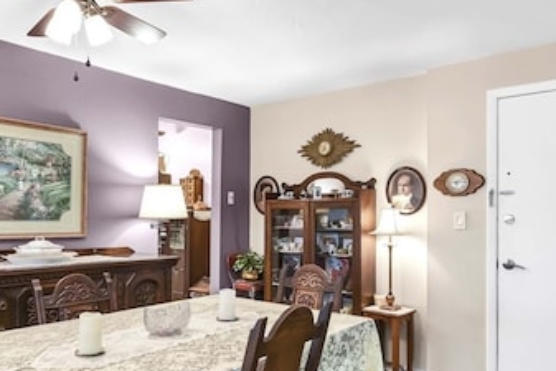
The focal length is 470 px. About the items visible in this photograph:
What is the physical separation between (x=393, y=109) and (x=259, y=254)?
182cm

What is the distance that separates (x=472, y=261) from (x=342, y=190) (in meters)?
1.20

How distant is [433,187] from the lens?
3749 millimetres

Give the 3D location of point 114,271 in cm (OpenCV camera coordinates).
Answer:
(-105, 55, 292)

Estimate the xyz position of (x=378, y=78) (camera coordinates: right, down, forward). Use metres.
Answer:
(0.81, -0.87, 4.11)

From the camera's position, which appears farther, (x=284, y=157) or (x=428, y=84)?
(x=284, y=157)

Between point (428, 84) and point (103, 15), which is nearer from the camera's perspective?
point (103, 15)

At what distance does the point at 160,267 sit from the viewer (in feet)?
10.6

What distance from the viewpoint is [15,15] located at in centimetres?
261

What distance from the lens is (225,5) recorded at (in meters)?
2.61

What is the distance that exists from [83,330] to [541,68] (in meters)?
3.26

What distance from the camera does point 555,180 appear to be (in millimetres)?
3286

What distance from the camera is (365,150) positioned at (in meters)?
4.24

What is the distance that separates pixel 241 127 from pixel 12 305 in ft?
9.78

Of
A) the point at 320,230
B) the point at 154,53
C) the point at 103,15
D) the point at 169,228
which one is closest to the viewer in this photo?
the point at 103,15

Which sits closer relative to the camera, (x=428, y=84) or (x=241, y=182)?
(x=428, y=84)

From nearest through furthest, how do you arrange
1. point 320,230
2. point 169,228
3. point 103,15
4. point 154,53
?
point 103,15
point 154,53
point 320,230
point 169,228

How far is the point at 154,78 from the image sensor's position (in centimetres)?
387

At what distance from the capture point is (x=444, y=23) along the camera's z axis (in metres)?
2.99

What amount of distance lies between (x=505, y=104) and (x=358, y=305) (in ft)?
5.88

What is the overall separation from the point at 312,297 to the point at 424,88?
211cm

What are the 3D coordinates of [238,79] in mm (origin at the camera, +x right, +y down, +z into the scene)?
(-348, -867, 4003)

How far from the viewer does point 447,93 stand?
3725 mm
